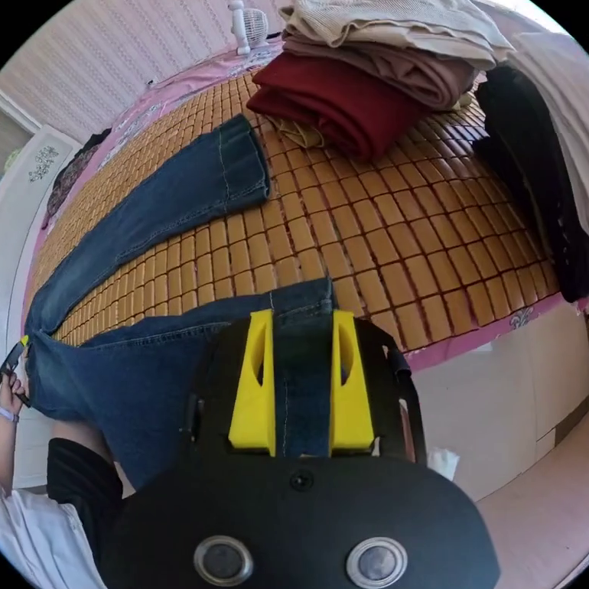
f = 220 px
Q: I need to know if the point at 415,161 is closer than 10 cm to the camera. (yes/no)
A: no
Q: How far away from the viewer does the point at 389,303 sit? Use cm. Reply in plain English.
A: From the viewpoint of this photo, the point at 389,303 is 19 cm away.
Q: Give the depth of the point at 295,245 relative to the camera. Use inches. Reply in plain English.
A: From the lens, the point at 295,245 is about 9 in away.
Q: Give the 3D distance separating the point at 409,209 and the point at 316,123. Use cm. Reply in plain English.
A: The point at 409,209 and the point at 316,123 sit about 16 cm from each other.
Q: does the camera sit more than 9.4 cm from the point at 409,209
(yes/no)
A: yes
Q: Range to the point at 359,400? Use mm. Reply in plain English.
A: The camera sees the point at 359,400 at a depth of 66 mm.
